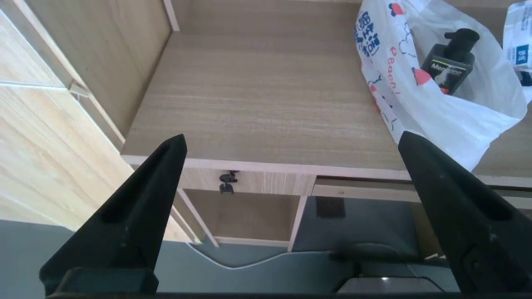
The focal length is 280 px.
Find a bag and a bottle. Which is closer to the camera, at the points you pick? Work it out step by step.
Bag: at (459, 123), depth ≈ 33.9 cm
Bottle: at (450, 61), depth ≈ 39.5 cm
Depths: 33.9 < 39.5
Closer: bag
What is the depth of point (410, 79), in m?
0.37
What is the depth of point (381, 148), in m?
0.42
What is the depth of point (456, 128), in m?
0.34
